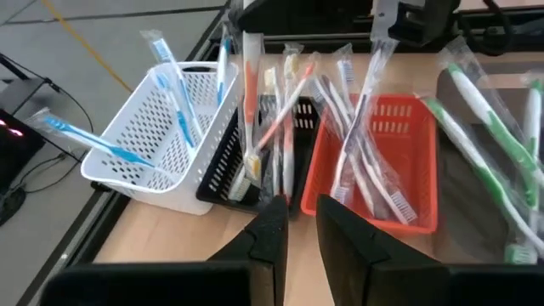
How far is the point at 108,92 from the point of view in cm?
218.8

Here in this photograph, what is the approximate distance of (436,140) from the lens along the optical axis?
0.26 meters

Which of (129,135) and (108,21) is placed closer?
(129,135)

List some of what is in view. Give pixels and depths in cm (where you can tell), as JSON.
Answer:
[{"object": "orange basket", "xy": [400, 127], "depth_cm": 32.1}, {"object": "white basket", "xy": [137, 150]}, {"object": "black basket", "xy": [222, 166], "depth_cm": 32.4}]

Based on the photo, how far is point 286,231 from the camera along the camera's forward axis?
0.264ft

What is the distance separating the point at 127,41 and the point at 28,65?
1.19m

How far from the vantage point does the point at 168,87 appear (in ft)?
1.24

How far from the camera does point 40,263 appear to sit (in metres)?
1.39

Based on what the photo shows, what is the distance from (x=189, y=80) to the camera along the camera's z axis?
0.40 metres

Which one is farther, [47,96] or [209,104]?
[47,96]

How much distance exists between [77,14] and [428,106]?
4412 mm

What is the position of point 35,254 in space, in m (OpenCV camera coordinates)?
(-1.251, 0.518, 1.427)

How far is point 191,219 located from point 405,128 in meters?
0.28

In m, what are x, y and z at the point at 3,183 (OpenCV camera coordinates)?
(-1.747, 0.178, 1.763)

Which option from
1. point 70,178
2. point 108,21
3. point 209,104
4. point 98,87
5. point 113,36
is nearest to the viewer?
point 209,104

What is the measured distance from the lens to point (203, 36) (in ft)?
7.55

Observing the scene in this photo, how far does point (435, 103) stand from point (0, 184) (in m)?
2.43

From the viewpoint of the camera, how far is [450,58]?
261 millimetres
